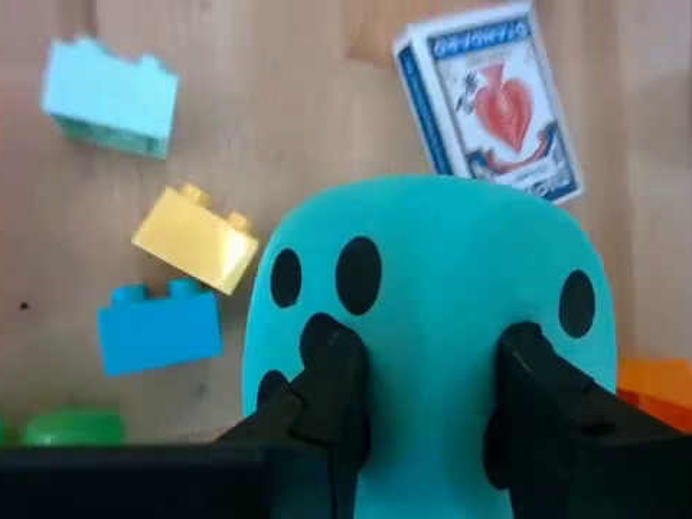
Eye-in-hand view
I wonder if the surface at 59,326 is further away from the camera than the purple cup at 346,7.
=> The camera can't see the purple cup from here.
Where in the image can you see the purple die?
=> I can't answer that: there isn't a purple die in the photo.
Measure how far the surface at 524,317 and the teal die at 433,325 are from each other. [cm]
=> Approximately 2.5 cm
